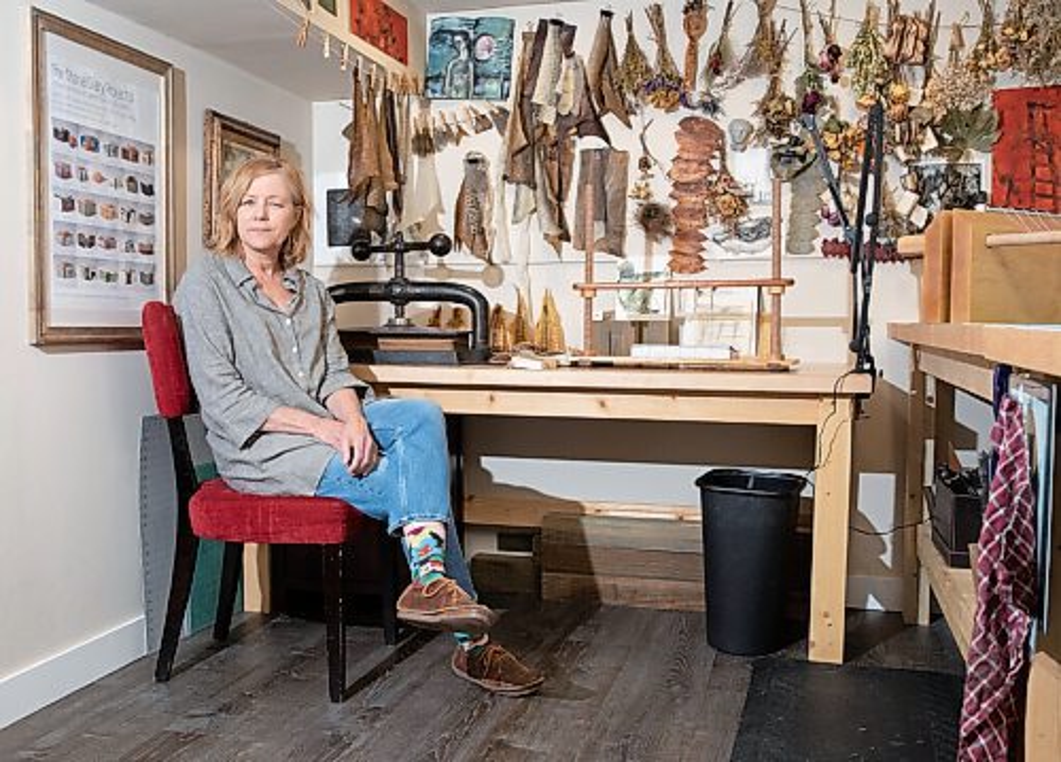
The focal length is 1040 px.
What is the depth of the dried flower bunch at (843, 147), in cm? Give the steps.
Opposite edges: (843, 119), (843, 169)
Physical span ≈ 15.4 cm
Span in pixels = 169 − 119 = 50 px
Distance from the camera = focal length × physical span / span in pixels = 1040 × 15.4 / 50 = 320.3 cm
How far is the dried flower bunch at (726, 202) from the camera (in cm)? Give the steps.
Opposite edges: (726, 168), (727, 229)
Physical span ≈ 19.6 cm
Span in pixels = √((727 − 726)² + (229 − 168)²) = 61 px
Distance from the camera = focal length × physical span / span in pixels = 1040 × 19.6 / 61 = 334.2 cm
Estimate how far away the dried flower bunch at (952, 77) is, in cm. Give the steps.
Opposite edges: (963, 29), (924, 117)
Physical span ≈ 29.1 cm
Span in pixels = √((963 − 924)² + (117 − 29)²) = 96 px
Distance from the camera = focal length × physical span / span in pixels = 1040 × 29.1 / 96 = 315.2 cm
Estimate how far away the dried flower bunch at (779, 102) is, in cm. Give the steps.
Opposite edges: (776, 72), (778, 140)
Physical span ≈ 21.3 cm
Span in pixels = √((778 − 776)² + (140 − 72)²) = 68 px
Distance from the camera = focal length × physical span / span in pixels = 1040 × 21.3 / 68 = 325.8 cm
